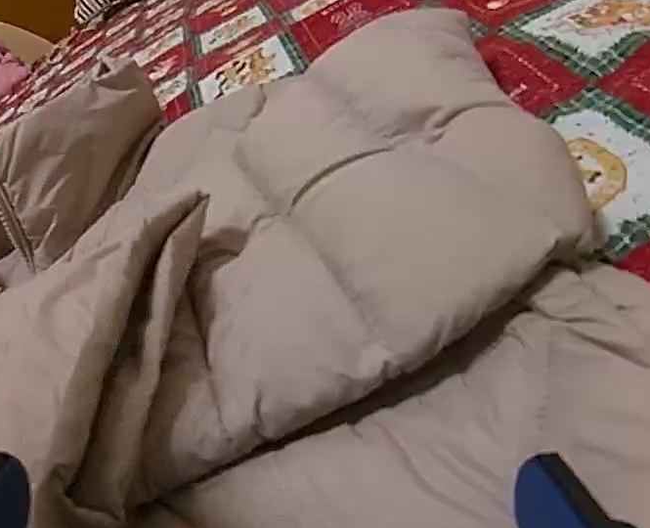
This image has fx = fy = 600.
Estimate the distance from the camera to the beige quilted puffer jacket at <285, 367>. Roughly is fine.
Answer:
About 0.15 meters.
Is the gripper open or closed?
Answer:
It is open
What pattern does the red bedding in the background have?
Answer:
It has a patchwork of red and white squares with green plaid borders and printed figures.
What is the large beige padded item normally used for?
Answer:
Wearing to keep warm
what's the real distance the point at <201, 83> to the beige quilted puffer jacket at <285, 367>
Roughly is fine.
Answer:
About 0.36 meters.
